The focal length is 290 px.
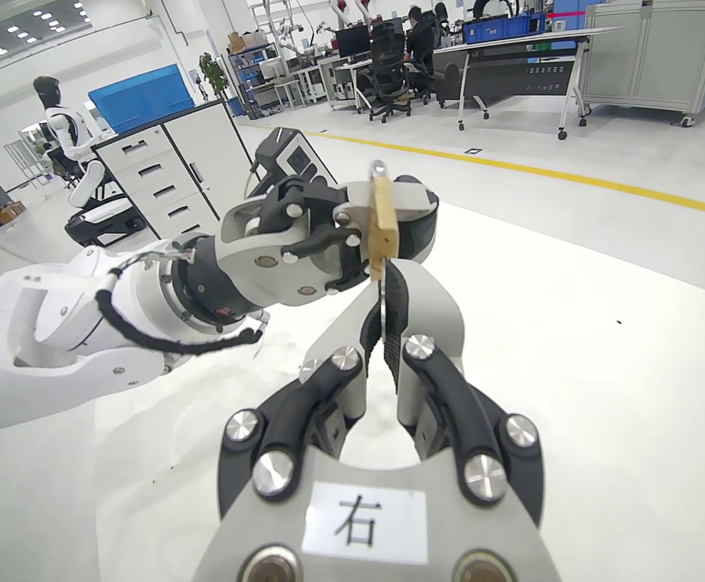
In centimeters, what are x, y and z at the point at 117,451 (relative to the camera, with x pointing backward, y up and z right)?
(-33.0, -18.7, -27.3)

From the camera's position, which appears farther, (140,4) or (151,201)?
(140,4)

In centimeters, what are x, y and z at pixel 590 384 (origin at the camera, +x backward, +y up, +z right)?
(-22.9, -8.0, 20.3)

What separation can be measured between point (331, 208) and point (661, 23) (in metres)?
3.069

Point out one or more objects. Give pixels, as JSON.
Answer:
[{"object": "key", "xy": [383, 306]}]

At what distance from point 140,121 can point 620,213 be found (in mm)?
2469

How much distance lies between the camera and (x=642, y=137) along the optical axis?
171.7 cm

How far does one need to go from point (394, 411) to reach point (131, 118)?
1.840 metres

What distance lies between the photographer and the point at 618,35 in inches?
67.05

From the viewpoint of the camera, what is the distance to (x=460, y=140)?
8.110 ft

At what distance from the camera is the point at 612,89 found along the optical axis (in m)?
1.947

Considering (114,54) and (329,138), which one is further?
(114,54)

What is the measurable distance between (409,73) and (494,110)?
1.557m

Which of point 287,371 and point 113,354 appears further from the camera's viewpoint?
point 287,371

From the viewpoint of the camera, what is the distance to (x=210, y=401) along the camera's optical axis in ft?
1.121

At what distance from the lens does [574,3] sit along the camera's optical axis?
3.743 metres

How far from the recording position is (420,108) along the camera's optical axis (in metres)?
3.596

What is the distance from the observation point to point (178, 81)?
1390 mm
